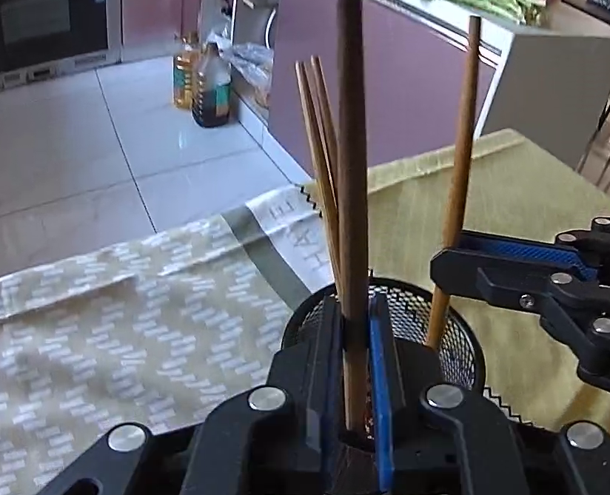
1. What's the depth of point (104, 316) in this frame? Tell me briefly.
The distance between the lens and point (104, 316) is 0.29 meters.
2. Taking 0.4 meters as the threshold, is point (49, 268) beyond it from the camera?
No.
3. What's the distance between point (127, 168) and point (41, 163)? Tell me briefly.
Going straight from point (127, 168) to point (41, 163) covers 0.37 meters.
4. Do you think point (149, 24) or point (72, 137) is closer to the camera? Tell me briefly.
Looking at point (149, 24) and point (72, 137), what sits nearer the lens is point (72, 137).
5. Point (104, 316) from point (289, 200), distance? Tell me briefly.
The vector from point (104, 316) to point (289, 200) has a length of 0.18 meters.
